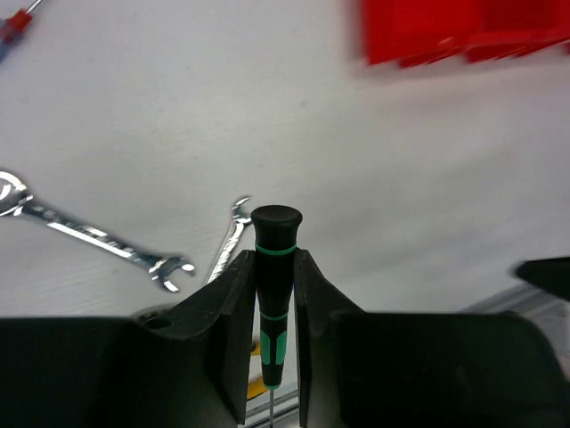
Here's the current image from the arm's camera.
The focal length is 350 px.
Depth-wise, of the spot at pixel (534, 195) and the spot at pixel (90, 59), the nearer is the spot at pixel (90, 59).
The distance between the camera and the spot at pixel (410, 303) comes out to forty-two centimetres.
Of the spot at pixel (405, 149) and the spot at pixel (552, 318), the one nearer the lens is the spot at pixel (405, 149).
Of the spot at pixel (489, 15) and the spot at pixel (4, 344), nearest the camera position is the spot at pixel (4, 344).
